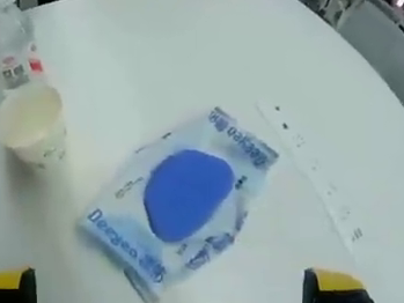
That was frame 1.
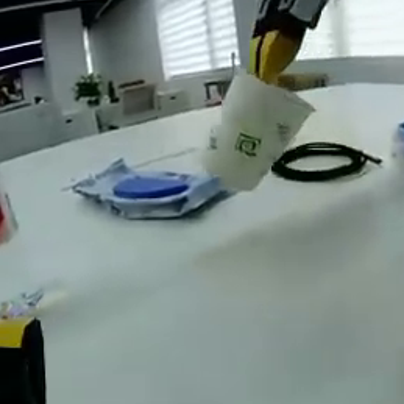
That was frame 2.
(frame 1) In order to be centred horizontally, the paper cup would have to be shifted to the right.
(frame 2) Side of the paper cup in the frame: right.
